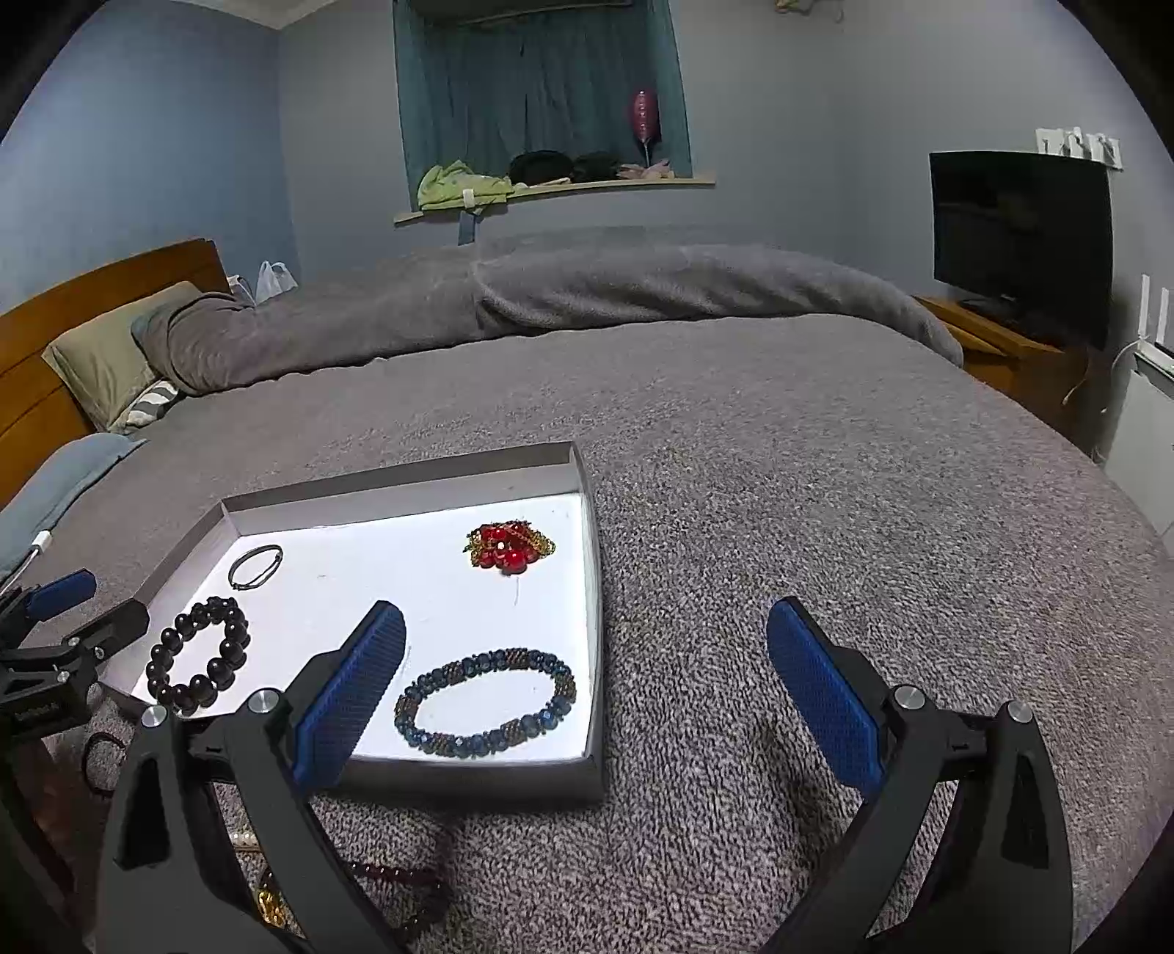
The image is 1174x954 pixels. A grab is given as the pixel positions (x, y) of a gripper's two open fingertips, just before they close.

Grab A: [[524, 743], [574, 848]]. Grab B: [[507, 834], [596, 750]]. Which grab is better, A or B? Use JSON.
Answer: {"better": "A", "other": "finger_hits_object"}

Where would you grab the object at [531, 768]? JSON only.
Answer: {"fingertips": [[473, 755], [508, 838]]}

